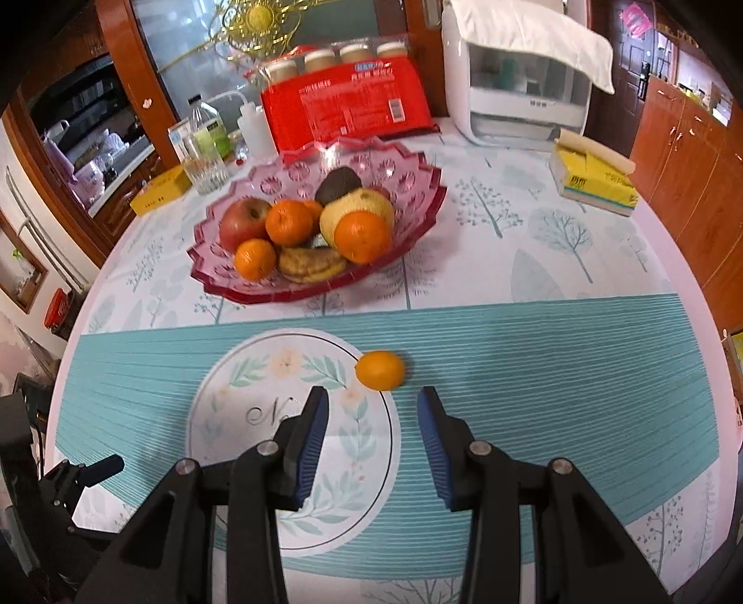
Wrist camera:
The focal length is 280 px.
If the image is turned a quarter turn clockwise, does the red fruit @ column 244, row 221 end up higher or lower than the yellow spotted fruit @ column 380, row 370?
higher
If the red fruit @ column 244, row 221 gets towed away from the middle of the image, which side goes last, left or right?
right
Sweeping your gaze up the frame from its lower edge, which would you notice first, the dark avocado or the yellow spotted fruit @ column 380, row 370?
the yellow spotted fruit
